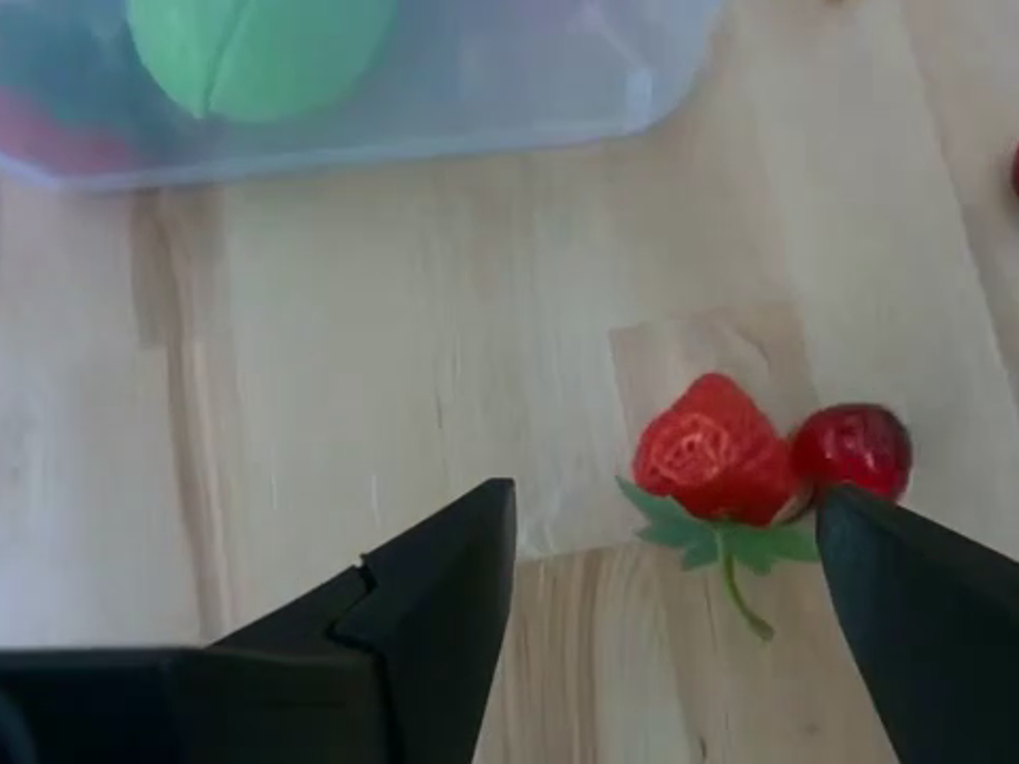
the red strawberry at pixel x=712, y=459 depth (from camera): 127 millimeters
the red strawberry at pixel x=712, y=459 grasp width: 29 millimeters
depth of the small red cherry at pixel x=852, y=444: 136 millimeters
